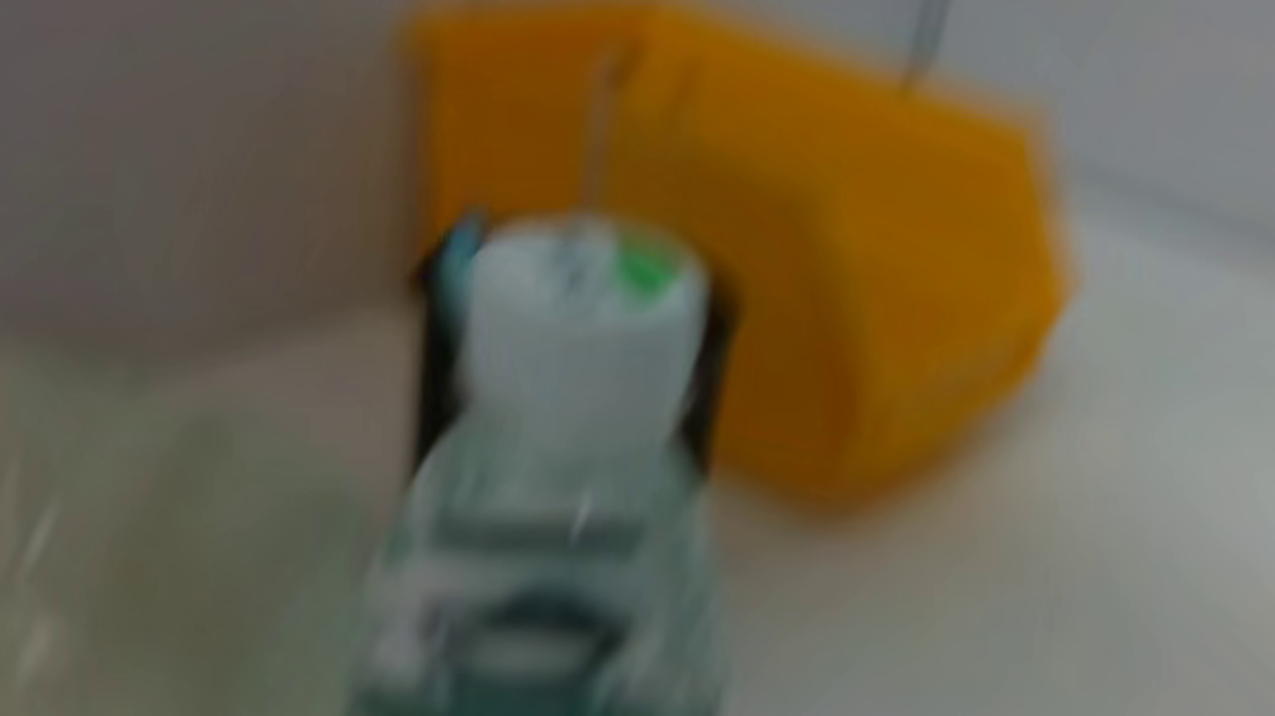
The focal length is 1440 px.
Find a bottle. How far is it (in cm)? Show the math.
Location: (539, 688)
Edges: (375, 574), (717, 640)
Span in the image = √((717 - 375)² + (640 - 574)²) = 348 px
Physical span ≈ 5.3 cm
Distance from the camera = focal length · physical span / span in the image = 1440 · 5.3 / 348 = 21.9 cm
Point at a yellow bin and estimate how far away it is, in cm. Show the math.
Location: (870, 214)
Edges: (427, 146), (1039, 354)
Span in the image = √((1039 - 427)² + (354 - 146)²) = 646 px
Physical span ≈ 23.9 cm
Distance from the camera = focal length · physical span / span in the image = 1440 · 23.9 / 646 = 53.3 cm
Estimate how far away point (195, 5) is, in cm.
44.5
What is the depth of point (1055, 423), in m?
0.578
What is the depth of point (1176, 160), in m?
0.817
